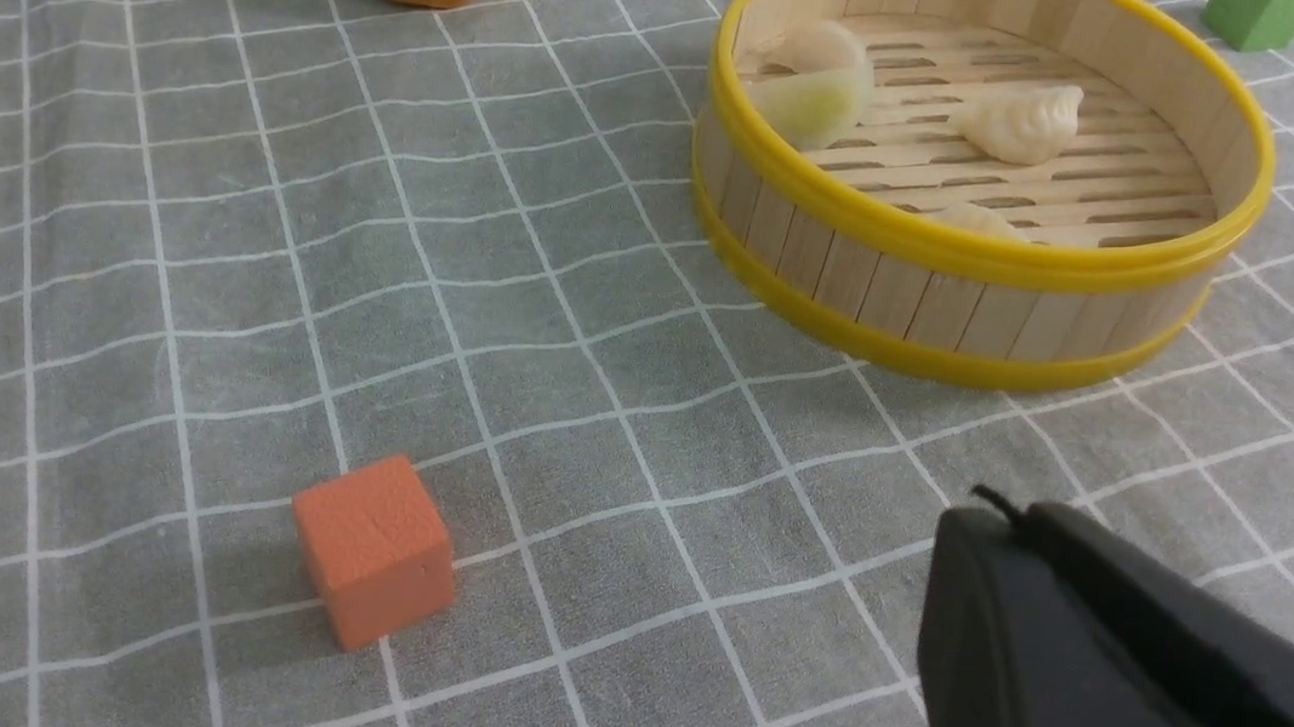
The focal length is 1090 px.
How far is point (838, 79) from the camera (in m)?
0.46
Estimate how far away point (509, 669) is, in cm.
32.2
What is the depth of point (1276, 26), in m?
0.63
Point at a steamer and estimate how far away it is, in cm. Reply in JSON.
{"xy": [890, 288], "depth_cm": 38.8}
